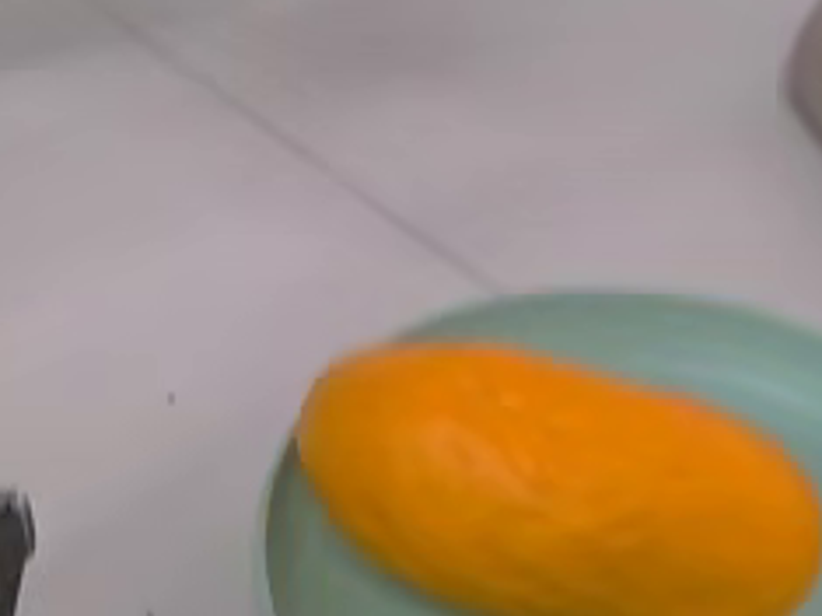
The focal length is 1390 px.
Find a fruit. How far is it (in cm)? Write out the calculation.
Location: (543, 495)
Edges: (303, 423), (816, 576)
Span in the image = sqrt((816 - 303)^2 + (576 - 423)^2) = 535 px
True span: about 11.1 cm
Distance = focal length * true span / span in the image = 1390 * 11.1 / 535 = 28.8 cm
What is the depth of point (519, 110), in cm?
48.9
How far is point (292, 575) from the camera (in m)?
0.300
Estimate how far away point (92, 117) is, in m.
0.459
